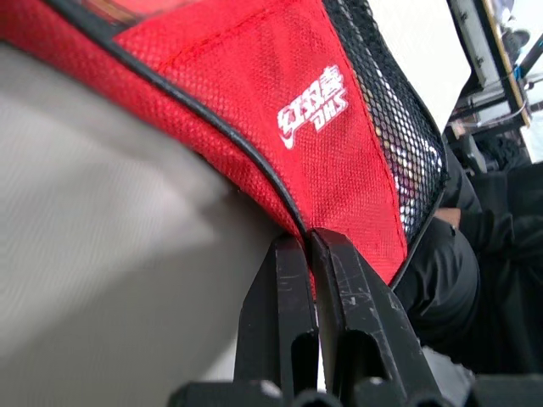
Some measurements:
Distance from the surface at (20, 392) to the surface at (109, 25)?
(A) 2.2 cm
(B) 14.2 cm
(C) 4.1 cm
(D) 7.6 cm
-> D
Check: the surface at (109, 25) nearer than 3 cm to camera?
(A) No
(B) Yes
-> A
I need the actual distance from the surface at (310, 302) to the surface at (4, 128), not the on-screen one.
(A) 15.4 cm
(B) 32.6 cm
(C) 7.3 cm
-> C
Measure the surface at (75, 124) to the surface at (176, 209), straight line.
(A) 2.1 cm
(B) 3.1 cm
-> B
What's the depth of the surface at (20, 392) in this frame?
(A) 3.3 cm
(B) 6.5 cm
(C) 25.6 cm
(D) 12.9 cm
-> B
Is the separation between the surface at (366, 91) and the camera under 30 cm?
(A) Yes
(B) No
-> A
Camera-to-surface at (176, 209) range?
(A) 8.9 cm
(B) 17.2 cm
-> A
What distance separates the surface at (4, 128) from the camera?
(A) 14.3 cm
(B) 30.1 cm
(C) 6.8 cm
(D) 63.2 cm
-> C
